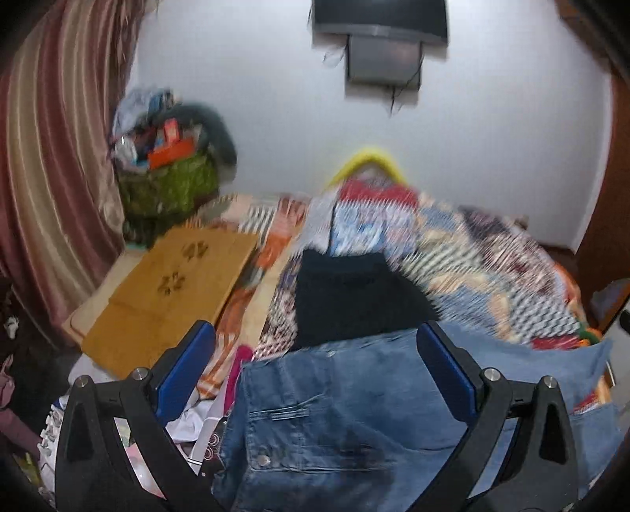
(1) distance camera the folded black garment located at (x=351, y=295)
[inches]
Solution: 16.9 inches or so.
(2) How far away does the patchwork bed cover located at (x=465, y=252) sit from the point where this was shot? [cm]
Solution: Approximately 48.4 centimetres.
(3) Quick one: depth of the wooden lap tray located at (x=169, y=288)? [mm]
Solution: The depth is 502 millimetres.
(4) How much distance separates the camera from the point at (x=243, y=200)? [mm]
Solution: Maybe 927 millimetres.
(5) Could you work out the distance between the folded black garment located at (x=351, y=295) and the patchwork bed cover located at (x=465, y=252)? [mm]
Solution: They're about 298 millimetres apart.
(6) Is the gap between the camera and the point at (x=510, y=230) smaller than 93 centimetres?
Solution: yep
